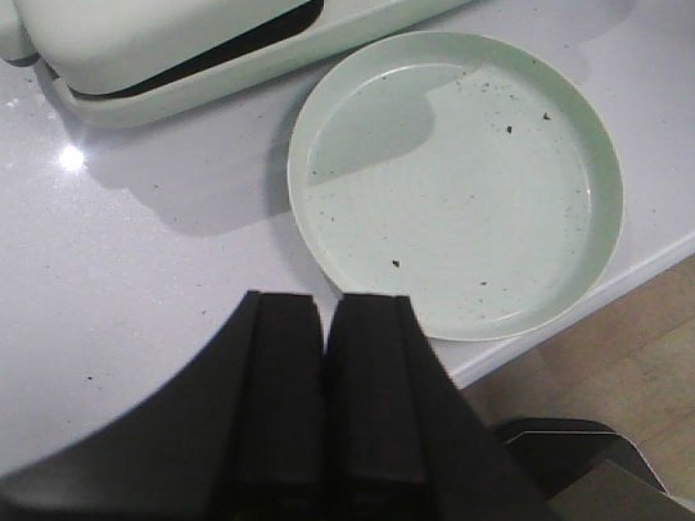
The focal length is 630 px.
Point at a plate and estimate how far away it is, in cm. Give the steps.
Position in the image: (454, 179)
Opposite edges: (305, 104), (607, 261)
Span in the image = sqrt((607 - 305)**2 + (261 - 104)**2) = 340 px
Real span ~ 18.7 cm
Depth = focal length * real span / span in the image = 630 * 18.7 / 340 = 34.6 cm
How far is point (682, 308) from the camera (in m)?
1.14
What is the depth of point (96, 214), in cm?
35.4
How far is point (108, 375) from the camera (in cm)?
32.4
